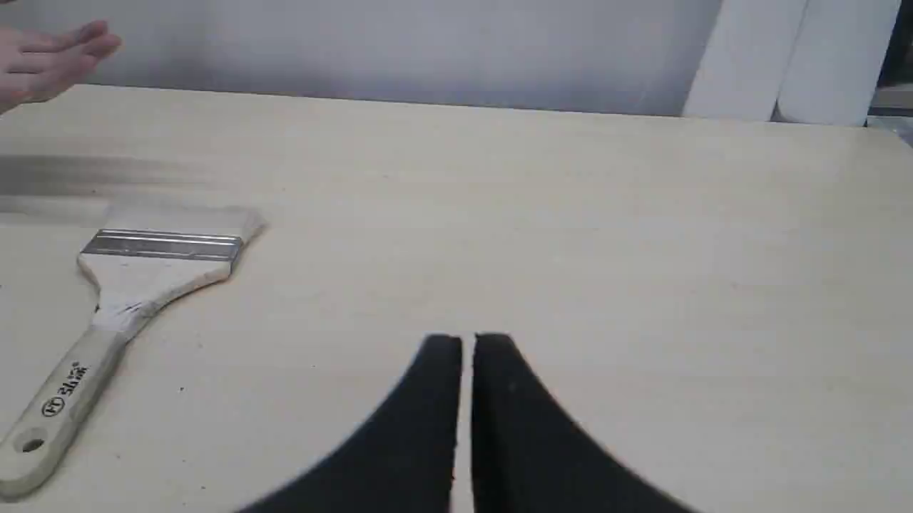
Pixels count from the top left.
<question>Teleop check — nudging the hand 80 mm forward, would it still be short of the paintbrush handle at <39, 437>? True or false?</question>
<answer>True</answer>
<question>alignment move for the paintbrush handle at <39, 437>? No need to be exact.</question>
<answer>Left 190 mm, down 118 mm</answer>
